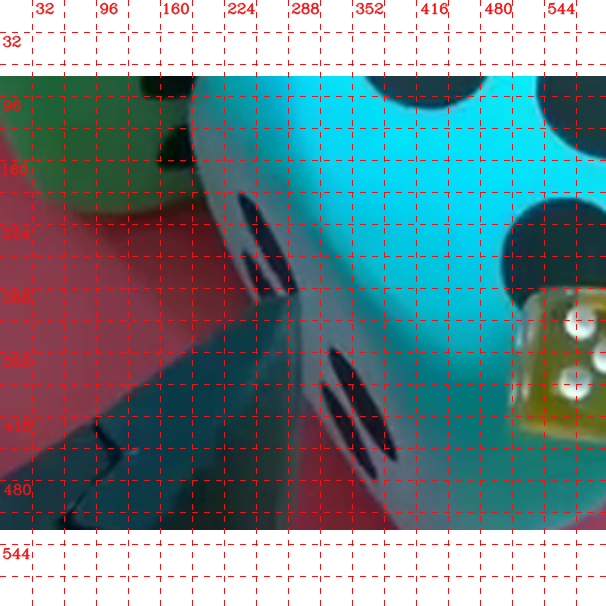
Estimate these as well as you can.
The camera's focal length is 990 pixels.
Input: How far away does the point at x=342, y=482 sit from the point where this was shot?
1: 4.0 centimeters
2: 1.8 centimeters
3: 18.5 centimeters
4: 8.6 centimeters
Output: 3
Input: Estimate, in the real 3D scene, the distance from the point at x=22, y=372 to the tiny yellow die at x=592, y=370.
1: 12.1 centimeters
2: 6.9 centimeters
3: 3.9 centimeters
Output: 1
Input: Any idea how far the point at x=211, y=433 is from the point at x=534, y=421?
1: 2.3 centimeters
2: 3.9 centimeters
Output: 2
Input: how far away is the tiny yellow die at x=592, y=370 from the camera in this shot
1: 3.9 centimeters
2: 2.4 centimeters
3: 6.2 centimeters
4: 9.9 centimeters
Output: 4
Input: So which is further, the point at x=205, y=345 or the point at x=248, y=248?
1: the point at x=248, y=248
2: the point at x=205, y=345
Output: 1
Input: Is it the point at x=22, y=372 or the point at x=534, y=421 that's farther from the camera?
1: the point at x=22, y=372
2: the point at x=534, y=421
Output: 1
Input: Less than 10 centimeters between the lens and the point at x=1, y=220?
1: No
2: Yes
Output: 1
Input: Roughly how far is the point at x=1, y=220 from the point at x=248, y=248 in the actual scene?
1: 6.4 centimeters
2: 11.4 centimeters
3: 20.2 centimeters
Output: 1
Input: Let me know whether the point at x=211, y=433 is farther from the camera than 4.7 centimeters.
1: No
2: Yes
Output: 2
